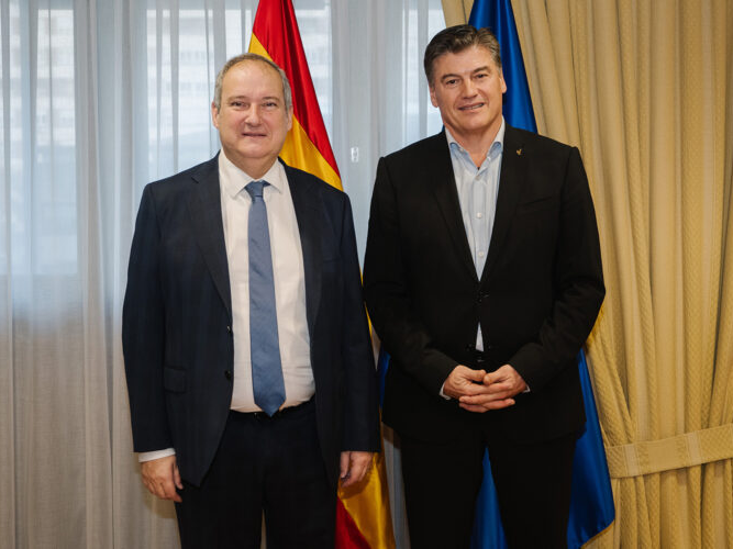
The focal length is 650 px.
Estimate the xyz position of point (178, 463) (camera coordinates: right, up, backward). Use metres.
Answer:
(-0.47, -0.47, -1.63)

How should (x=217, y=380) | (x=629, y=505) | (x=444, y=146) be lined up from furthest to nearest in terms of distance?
(x=629, y=505) > (x=444, y=146) > (x=217, y=380)

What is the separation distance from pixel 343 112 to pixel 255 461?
1435 millimetres

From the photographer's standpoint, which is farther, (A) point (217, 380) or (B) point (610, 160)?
(B) point (610, 160)

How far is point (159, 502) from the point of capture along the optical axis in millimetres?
2522

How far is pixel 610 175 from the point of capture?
241cm

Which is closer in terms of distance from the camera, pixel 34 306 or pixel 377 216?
pixel 377 216

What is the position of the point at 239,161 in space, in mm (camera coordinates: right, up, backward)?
(-335, 296, -1710)

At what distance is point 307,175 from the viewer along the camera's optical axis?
6.03ft

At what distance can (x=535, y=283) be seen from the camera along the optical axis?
1.73 metres

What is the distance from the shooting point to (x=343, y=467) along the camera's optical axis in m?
1.77

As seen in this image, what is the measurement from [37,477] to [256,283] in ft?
5.07

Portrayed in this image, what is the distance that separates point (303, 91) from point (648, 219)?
4.54ft

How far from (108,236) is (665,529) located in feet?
7.83

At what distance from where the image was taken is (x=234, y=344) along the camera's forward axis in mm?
1607

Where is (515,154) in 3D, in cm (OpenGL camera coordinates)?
(41, 33, -178)

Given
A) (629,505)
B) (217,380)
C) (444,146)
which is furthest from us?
(629,505)

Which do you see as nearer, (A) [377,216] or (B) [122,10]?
(A) [377,216]

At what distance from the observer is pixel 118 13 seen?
2.46m

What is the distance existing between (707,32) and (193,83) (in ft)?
6.45

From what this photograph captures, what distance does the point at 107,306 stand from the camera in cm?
254

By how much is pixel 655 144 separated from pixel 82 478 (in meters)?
2.55

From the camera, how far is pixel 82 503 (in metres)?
2.54
